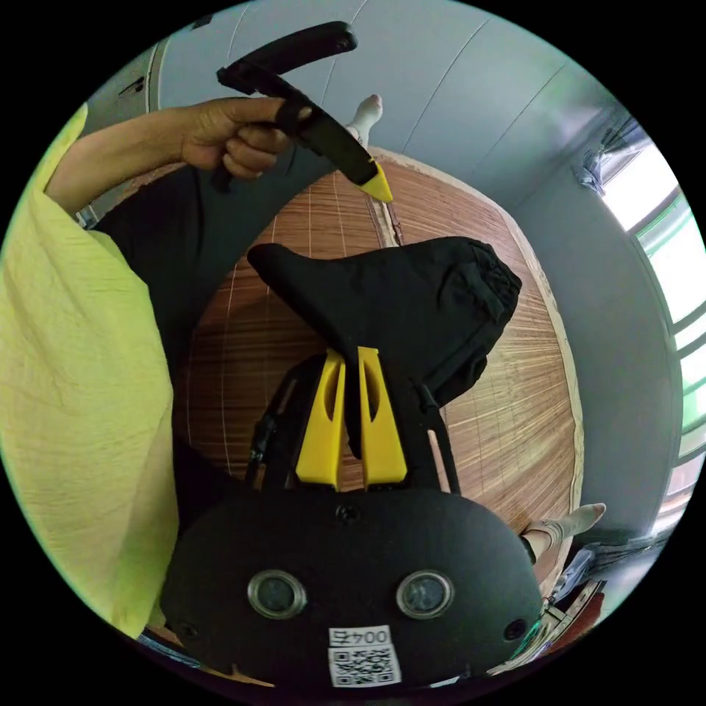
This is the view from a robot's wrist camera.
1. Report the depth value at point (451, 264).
Around 346mm.
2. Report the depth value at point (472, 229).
Around 462mm.
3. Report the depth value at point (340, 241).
Around 309mm.
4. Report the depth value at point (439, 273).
Around 329mm.
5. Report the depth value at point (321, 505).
Around 46mm.
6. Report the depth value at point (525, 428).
Around 326mm.
